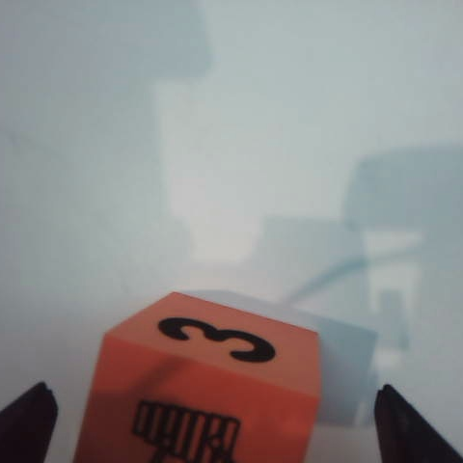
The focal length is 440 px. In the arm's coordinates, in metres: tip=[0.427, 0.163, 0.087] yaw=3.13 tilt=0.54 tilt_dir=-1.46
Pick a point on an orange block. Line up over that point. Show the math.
Orange block: at (204, 387)
Spot straight below the gripper: (216, 400)
Offset right in the image ≈ -0.002 m
Offset up in the image ≈ 0.003 m
Image right, in the arm's axes = (cos(yaw), sin(yaw)) = (cos(3.13), sin(3.13)) = (-1.000, 0.012)
Image up, in the arm's axes = (-sin(yaw), cos(yaw)) = (-0.012, -1.000)
Move = offset right × image right + offset up × image up = -0.002 × (-1.000, 0.012) + 0.003 × (-0.012, -1.000) = (0.002, -0.003) m
Goal = tip + move = (0.427, 0.163) + (0.002, -0.003) = (0.429, 0.160) m
Length of the move = √(0.002² + (-0.003)²) = 0.004 m
Already lined up (within 0.02 m)? 0.004 < 0.02, so yes
